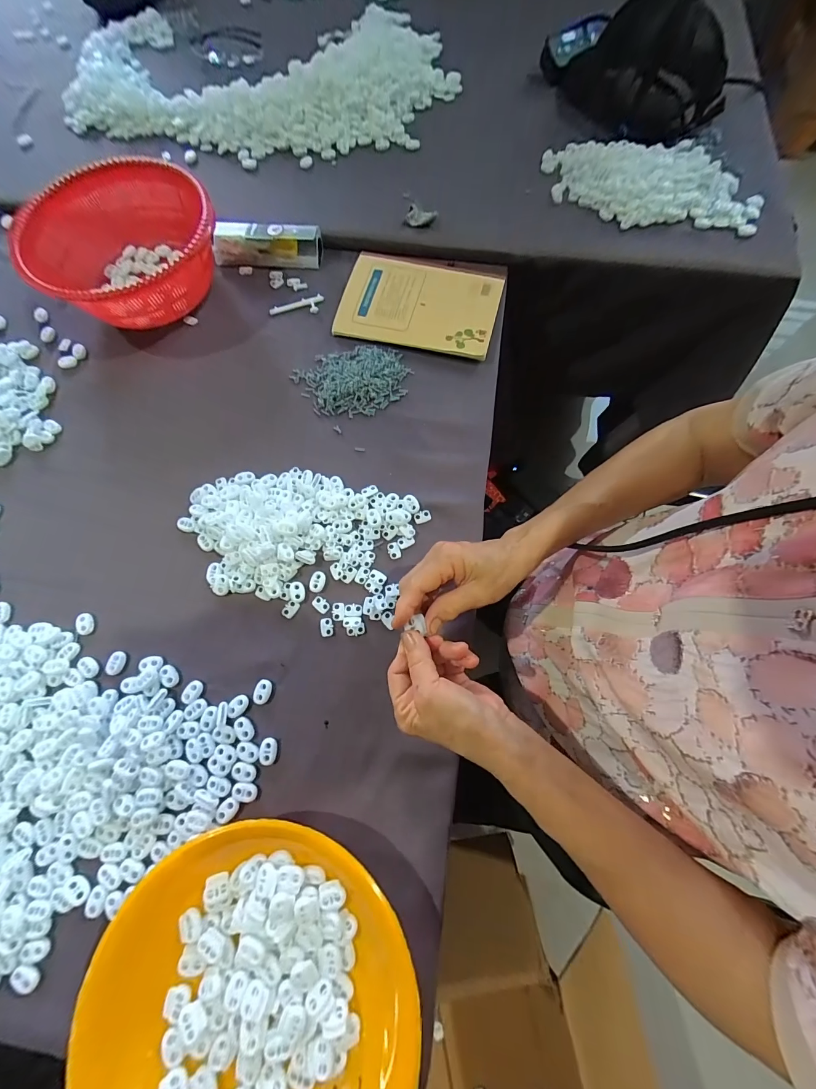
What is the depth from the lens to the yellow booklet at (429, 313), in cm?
48.8
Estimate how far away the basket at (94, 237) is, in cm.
48.0
